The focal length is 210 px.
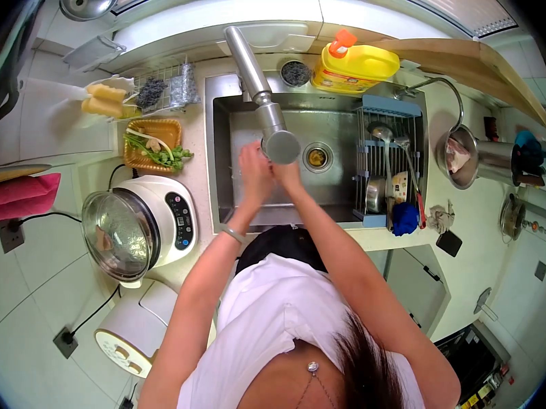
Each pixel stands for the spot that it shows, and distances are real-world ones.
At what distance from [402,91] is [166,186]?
698 mm

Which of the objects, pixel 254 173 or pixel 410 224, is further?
pixel 410 224

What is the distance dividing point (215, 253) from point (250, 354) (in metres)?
0.204

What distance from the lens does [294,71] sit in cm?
44.0

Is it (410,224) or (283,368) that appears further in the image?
(410,224)

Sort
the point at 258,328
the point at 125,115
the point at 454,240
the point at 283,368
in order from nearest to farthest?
the point at 283,368, the point at 258,328, the point at 125,115, the point at 454,240

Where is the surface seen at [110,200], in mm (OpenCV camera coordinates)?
(-429, -18, 436)

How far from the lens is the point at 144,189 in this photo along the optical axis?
471 mm

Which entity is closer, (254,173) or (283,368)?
(283,368)

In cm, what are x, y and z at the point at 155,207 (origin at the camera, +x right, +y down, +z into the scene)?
(-30.0, 0.5, 47.9)

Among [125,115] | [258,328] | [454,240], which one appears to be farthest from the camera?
[454,240]

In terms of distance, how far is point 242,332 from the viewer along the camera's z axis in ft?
0.803

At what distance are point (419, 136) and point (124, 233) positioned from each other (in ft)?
3.042

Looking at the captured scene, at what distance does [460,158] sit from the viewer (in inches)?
18.49

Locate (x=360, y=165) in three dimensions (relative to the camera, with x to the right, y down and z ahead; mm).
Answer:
(263, -119, 586)

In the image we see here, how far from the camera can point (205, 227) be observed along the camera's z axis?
1.861 feet

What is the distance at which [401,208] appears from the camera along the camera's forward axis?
501mm

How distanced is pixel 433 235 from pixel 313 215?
0.535 meters

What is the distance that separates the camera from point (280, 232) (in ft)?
1.543

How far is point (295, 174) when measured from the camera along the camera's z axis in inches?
16.92

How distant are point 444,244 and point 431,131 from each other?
0.421 meters

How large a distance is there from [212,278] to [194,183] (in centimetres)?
29.0

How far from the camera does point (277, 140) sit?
0.523 feet
